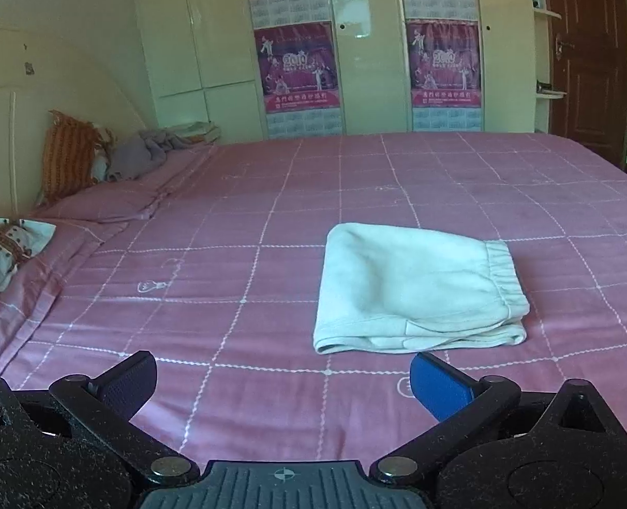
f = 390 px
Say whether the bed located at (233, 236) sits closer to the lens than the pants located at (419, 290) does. no
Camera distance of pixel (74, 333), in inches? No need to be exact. ~21 inches
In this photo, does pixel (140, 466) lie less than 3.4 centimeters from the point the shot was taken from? no
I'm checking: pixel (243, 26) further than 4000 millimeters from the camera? no
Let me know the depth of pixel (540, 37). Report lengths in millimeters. ~1890 millimeters
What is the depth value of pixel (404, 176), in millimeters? ~982 millimeters
